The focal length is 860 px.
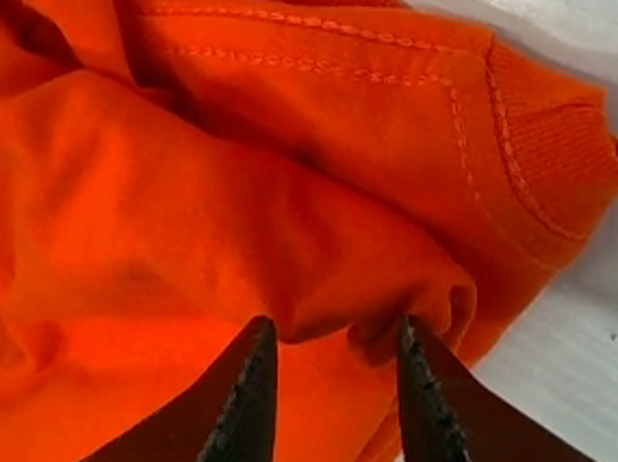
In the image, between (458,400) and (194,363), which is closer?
(458,400)

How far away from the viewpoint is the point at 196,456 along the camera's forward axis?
0.088 metres

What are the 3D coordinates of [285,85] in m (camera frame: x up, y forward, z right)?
(0.028, 0.162, -0.004)

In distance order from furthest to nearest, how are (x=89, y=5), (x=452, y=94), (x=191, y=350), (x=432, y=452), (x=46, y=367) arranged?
(x=46, y=367) > (x=191, y=350) > (x=89, y=5) > (x=452, y=94) > (x=432, y=452)

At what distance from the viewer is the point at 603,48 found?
0.482ft

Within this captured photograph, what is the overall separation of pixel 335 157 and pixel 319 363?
42 millimetres

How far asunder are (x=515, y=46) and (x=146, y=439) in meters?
0.101

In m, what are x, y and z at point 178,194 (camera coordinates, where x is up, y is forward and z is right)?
(0.007, 0.159, -0.024)

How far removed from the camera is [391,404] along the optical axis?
17.3 cm

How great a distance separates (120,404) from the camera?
8.60 inches

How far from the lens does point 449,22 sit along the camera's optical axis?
0.502 feet

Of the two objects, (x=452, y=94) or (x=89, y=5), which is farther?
(x=89, y=5)

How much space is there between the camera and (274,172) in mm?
164

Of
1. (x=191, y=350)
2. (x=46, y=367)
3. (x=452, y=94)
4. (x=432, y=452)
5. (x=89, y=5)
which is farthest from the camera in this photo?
(x=46, y=367)

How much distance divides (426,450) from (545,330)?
0.078 m

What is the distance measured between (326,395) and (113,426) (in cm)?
7.1

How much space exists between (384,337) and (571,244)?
3.9 cm

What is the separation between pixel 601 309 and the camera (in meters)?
0.167

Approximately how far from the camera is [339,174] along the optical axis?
16.5 centimetres

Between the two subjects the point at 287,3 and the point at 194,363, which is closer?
the point at 287,3

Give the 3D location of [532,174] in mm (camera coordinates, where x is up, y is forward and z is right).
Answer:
(10, 147, 39)

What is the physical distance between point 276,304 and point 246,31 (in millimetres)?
52

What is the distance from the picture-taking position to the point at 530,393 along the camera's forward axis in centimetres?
18.5
